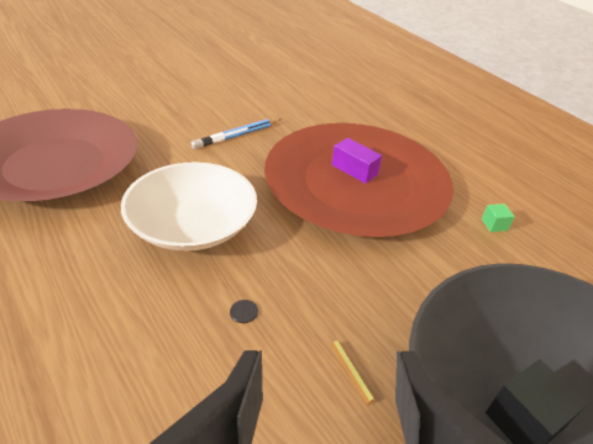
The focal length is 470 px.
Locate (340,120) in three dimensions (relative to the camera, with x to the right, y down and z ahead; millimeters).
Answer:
(54, -125, 578)

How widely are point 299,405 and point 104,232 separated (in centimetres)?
22.4

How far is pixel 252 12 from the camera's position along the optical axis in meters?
0.835

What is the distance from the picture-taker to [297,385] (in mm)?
314

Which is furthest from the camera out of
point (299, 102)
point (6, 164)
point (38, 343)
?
point (299, 102)

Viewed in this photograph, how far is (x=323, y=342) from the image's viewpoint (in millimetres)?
340

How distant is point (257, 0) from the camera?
886 millimetres

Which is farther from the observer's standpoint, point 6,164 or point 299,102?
point 299,102

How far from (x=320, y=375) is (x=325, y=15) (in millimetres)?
720

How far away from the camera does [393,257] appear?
0.407m

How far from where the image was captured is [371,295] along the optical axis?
0.374 meters

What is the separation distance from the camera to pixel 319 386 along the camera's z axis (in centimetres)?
31.4

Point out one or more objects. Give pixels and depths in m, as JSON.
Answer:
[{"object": "block", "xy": [535, 406], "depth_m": 0.267}, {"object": "coin", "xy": [243, 311], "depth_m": 0.354}, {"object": "bowl", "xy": [577, 343], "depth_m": 0.320}, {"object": "cube", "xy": [498, 217], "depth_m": 0.426}, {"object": "plate", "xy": [352, 201], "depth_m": 0.455}]

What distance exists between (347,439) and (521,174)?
1.211 feet

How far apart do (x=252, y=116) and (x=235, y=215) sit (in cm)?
18.9

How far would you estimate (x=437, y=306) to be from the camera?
0.309m

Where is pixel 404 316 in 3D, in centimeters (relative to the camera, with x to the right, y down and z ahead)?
(8.4, 7.3, 36.0)

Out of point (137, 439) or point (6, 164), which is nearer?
point (137, 439)
